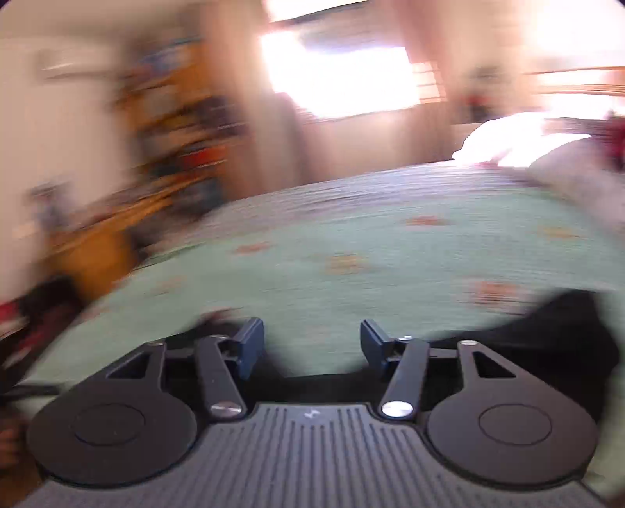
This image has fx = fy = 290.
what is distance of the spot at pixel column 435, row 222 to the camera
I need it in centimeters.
Its depth is about 73.7cm.
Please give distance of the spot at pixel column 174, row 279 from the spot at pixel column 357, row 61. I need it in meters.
Straight line: 2.634m.
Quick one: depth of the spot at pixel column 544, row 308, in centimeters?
Its depth is about 35.1cm.
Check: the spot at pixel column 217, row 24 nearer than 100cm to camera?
no
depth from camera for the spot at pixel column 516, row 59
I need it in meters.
1.394m or so.
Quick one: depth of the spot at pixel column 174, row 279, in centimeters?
Depth: 82.4cm.
